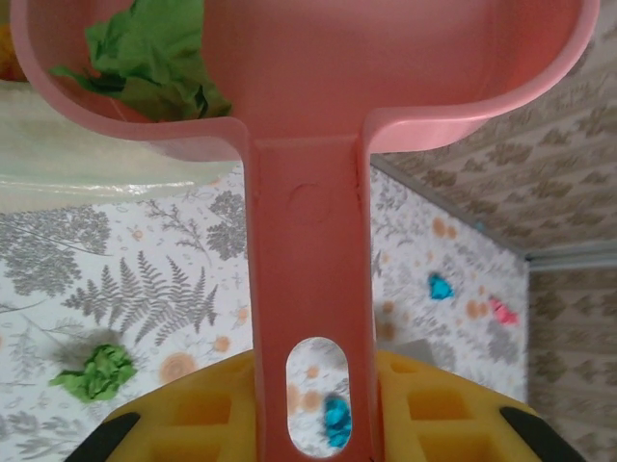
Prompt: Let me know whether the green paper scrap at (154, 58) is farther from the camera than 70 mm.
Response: yes

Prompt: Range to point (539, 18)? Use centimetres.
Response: It's roughly 9.7 cm from the lens.

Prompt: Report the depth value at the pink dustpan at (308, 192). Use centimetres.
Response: About 7.9 cm from the camera.

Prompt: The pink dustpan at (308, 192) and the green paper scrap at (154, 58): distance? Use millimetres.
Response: Looks like 59 mm.

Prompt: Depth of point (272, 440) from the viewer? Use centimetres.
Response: Point (272, 440) sits about 7.4 cm away.

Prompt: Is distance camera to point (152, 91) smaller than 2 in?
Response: no

